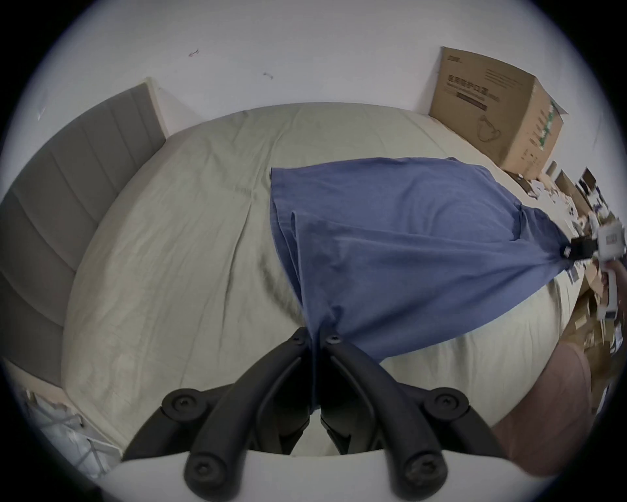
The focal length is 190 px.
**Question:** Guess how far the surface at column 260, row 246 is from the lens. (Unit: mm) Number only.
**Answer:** 234

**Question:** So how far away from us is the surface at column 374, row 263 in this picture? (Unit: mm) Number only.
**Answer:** 198

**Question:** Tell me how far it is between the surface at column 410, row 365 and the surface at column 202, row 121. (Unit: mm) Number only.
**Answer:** 1166

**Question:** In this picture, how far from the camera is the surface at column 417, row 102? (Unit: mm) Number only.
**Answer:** 737

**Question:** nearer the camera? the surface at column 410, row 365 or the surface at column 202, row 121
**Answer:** surface at column 410, row 365

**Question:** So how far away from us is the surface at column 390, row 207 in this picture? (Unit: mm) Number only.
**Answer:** 262

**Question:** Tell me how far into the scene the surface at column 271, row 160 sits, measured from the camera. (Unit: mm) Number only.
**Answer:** 357

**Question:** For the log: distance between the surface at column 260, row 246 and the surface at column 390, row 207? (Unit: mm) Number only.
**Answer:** 197

